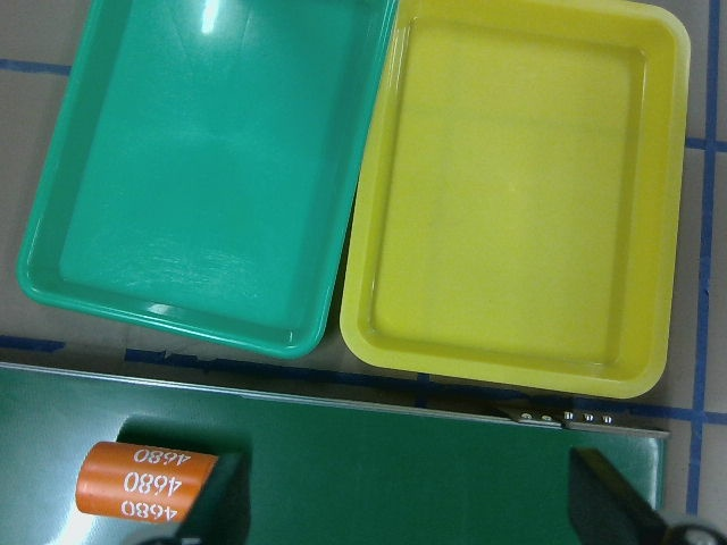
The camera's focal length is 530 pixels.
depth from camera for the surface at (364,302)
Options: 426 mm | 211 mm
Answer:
426 mm
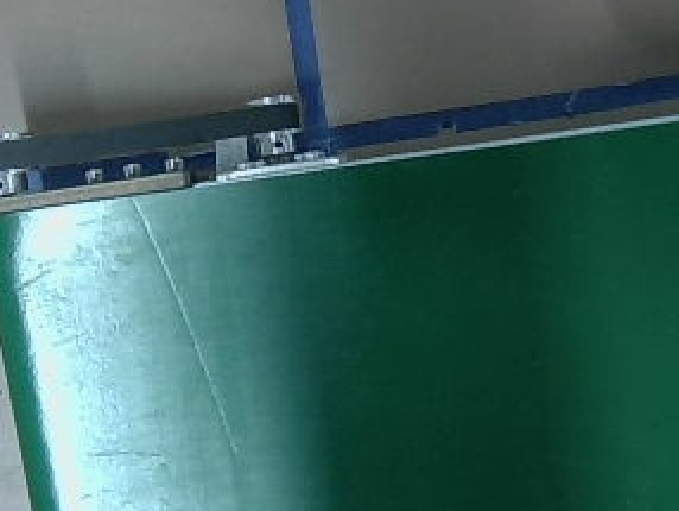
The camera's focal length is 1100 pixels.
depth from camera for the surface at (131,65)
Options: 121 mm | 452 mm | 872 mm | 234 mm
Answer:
452 mm
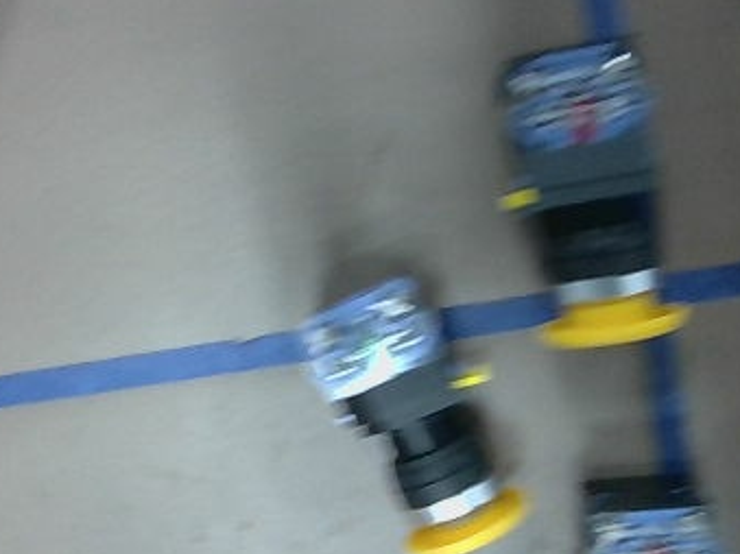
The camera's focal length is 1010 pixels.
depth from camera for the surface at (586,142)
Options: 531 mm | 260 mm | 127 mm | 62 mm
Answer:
260 mm
